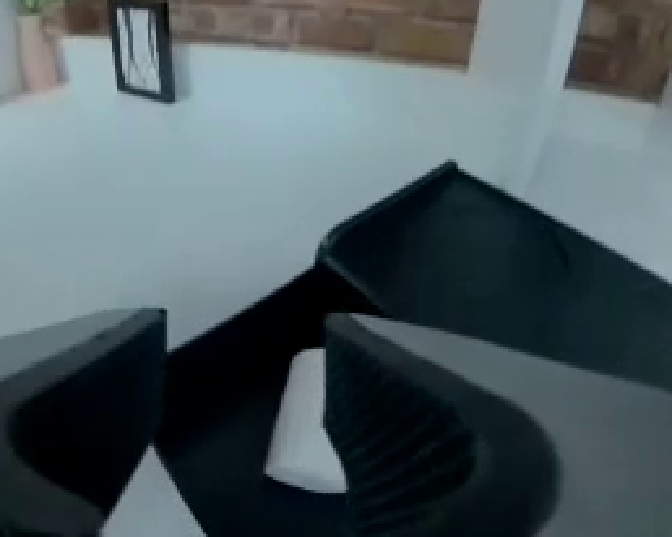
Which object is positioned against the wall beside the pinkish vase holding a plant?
A black-framed picture
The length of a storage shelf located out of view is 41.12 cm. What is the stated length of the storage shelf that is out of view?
The stated length of the storage shelf is 41.12 cm.
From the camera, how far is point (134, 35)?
Approx. 0.437 metres.
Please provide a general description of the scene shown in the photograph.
Two dark gripper fingers extend into the foreground above a black, open container, in which a white object is partly visible behind one finger. The container rests on a pale surface. In the background there are a framed picture, a pinkish vase with a plant and sections of brickwork.
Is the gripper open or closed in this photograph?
The gripper is open.
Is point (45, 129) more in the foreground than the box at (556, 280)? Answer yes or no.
No.
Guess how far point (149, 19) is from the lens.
Approx. 0.412 metres.
